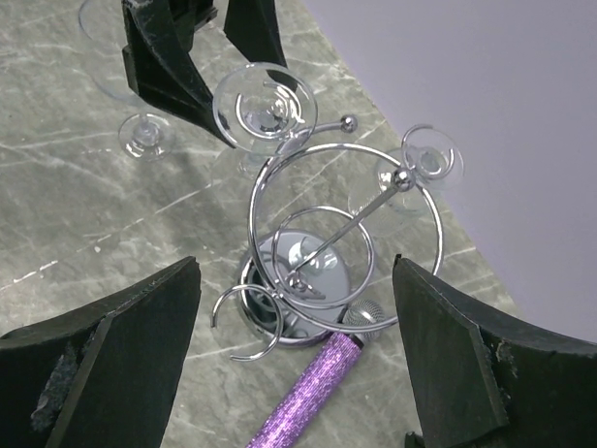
The rack at (329, 269) sits 488 millimetres from the camera.
The depth of the spot at (579, 183) is 408 millimetres.
Of the spot at (482, 48) and the spot at (275, 108), the one nearer the lens is the spot at (275, 108).
The distance from the camera to the spot at (190, 358) comes out to 438 millimetres.
In this photo, of the spot at (226, 209) and the spot at (335, 54), the more distant one is the spot at (335, 54).
